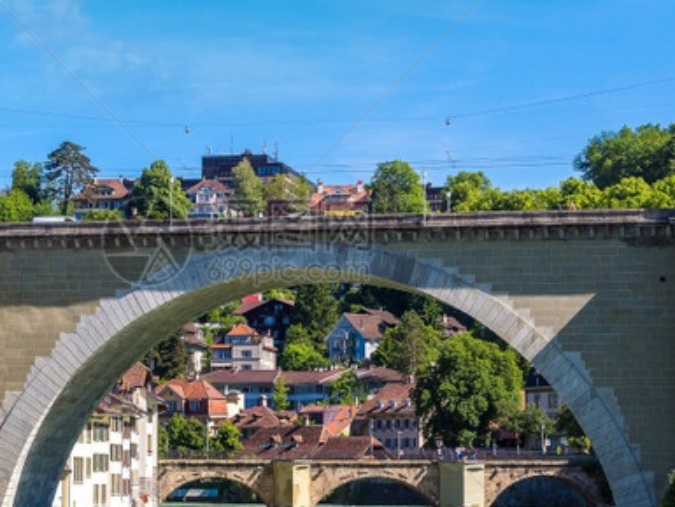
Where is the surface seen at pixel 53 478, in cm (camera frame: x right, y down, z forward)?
(-948, 750, 6477)

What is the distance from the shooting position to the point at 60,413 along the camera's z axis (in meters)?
61.2

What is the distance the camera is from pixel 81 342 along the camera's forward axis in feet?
192

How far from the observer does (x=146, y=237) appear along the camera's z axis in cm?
5838

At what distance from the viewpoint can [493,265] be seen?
5580 cm

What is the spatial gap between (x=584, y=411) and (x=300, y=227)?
9893 millimetres

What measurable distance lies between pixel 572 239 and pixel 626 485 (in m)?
7.02

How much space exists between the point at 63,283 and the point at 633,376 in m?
17.2

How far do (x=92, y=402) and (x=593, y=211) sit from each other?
18192 millimetres

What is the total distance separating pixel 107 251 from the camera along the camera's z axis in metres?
58.7

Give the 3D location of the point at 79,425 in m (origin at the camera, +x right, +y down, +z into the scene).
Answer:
(-8.52, 5.69, 64.18)

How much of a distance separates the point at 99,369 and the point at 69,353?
2.53m

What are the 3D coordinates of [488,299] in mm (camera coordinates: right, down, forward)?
(4282, 1297, 55766)

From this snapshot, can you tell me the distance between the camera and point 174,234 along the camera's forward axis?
191 feet

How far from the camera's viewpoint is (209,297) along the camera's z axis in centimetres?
6001

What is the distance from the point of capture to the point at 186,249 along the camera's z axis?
5841cm

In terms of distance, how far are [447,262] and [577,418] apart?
574 cm

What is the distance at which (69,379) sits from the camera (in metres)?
58.7
